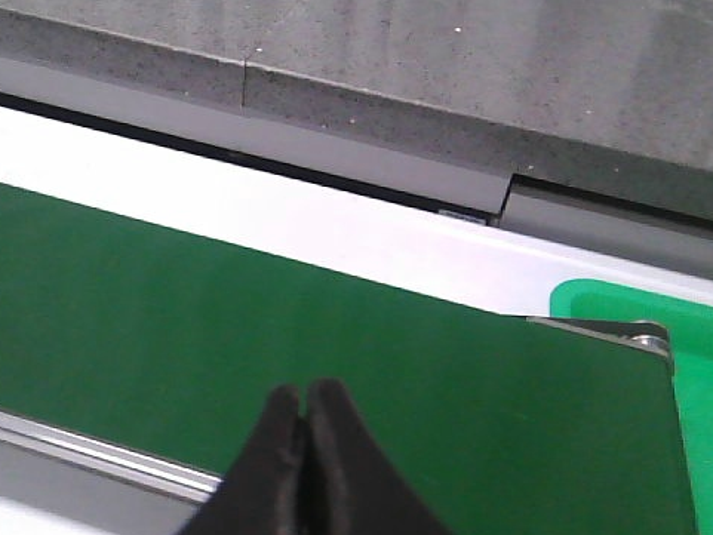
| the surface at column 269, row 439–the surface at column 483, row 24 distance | 64.9 cm. |
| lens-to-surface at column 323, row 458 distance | 9.1 cm. |
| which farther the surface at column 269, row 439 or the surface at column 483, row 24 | The surface at column 483, row 24. |
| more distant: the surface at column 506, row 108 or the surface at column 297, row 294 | The surface at column 506, row 108. |
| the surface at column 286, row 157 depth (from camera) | 59.9 cm. |
